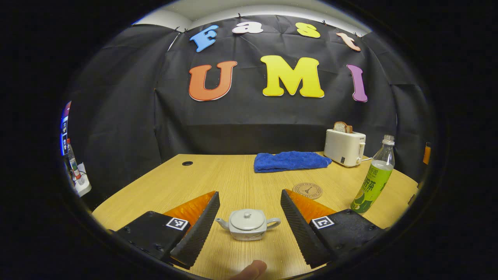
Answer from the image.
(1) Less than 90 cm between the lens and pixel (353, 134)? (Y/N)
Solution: Y
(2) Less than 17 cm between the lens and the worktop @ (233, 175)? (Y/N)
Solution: N
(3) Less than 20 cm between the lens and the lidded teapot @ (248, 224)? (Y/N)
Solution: Y
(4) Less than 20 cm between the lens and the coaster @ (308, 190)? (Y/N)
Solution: N
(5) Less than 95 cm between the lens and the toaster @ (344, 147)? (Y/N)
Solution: Y
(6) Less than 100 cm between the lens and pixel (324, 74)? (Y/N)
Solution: Y
